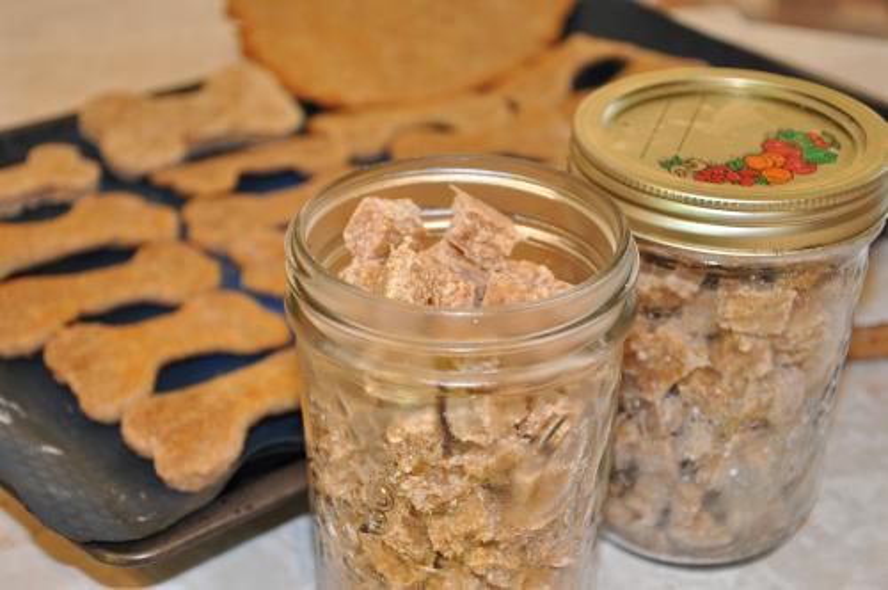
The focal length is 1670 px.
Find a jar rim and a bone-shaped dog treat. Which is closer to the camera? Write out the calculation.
Jar rim: at (457, 173), depth ≈ 36.8 cm
Bone-shaped dog treat: at (155, 347), depth ≈ 42.4 cm
Compare the depths: 36.8 < 42.4
Closer to the camera: jar rim
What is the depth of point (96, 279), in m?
0.452
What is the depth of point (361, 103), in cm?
55.1
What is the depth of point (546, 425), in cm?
32.9
